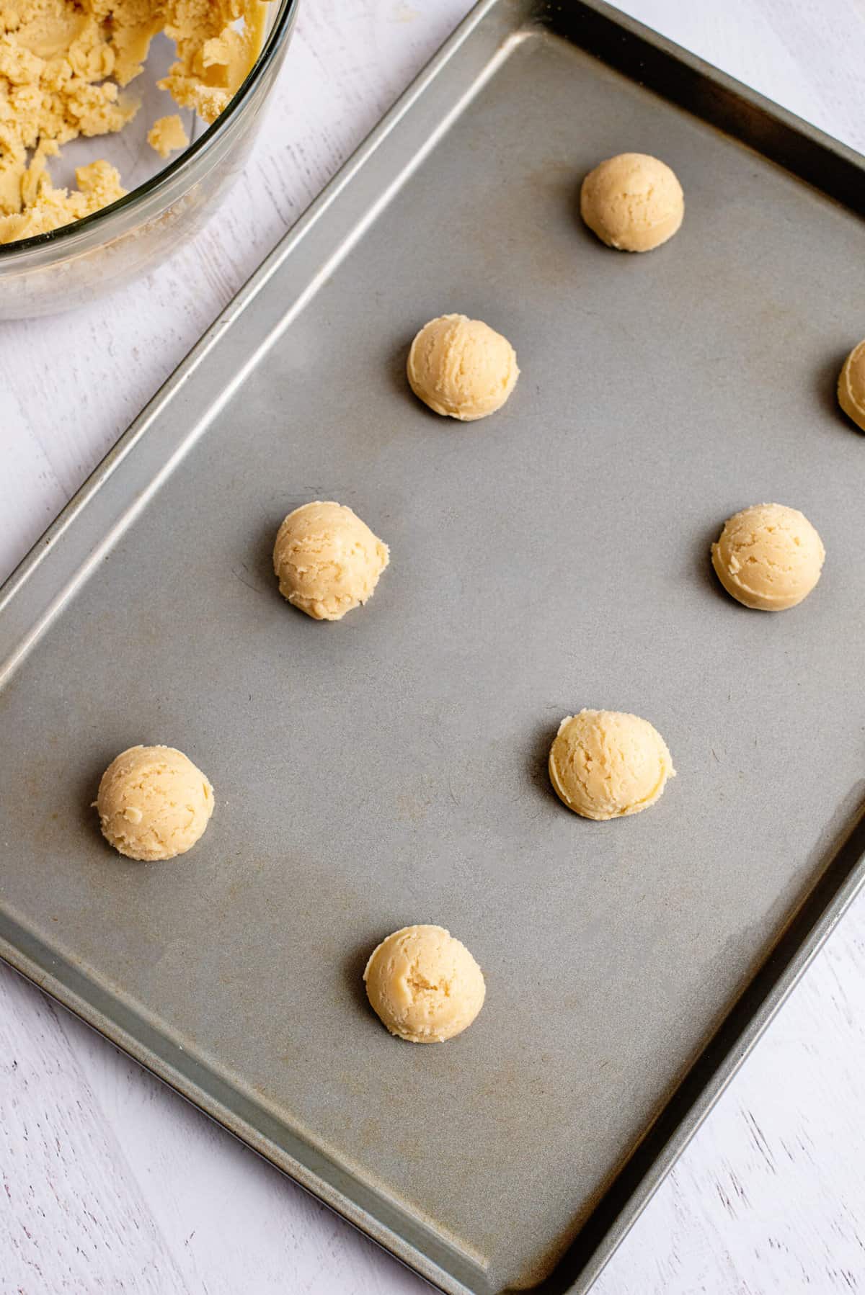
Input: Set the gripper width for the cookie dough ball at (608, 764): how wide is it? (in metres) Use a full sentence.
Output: In reality, the cookie dough ball at (608, 764) is 0.042 m wide.
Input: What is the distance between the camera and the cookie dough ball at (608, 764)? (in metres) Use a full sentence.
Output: In camera coordinates, the cookie dough ball at (608, 764) has a depth of 0.575 m.
